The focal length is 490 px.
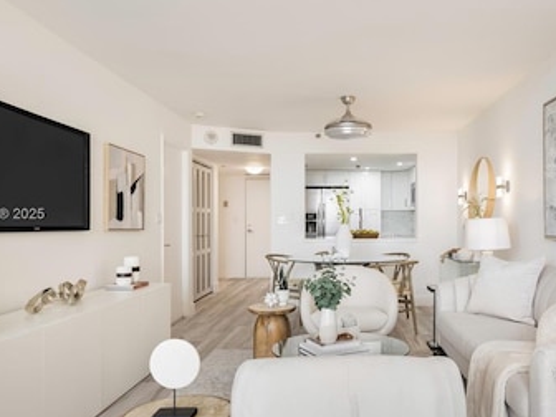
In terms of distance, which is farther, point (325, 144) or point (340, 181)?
point (340, 181)

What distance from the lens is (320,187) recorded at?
10.2 meters

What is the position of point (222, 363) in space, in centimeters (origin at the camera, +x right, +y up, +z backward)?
(-46, -137, -444)

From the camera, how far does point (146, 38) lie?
3835 millimetres

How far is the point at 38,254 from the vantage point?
367cm

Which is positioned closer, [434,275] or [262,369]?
[262,369]

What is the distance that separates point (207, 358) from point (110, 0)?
3.05 meters

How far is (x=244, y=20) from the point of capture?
339 centimetres

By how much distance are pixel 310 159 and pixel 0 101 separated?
593 centimetres

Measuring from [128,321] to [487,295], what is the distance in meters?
2.79

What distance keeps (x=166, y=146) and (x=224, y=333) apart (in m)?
2.39

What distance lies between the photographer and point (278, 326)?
170 inches

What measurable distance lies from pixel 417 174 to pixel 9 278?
5386mm

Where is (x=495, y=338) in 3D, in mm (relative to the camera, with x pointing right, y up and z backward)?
(1421, -850, -2982)

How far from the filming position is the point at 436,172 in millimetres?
7086

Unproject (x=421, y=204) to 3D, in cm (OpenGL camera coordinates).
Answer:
(217, 6, -710)

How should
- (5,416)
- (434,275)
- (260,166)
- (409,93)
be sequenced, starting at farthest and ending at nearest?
(260,166)
(434,275)
(409,93)
(5,416)

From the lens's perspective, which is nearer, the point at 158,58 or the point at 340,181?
the point at 158,58

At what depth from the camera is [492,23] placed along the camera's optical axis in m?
3.16

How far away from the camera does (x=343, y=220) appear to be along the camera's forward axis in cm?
644

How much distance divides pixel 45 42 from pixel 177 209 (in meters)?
3.18

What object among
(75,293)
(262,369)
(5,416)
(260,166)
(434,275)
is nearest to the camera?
(262,369)

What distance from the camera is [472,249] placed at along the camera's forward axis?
14.0 feet
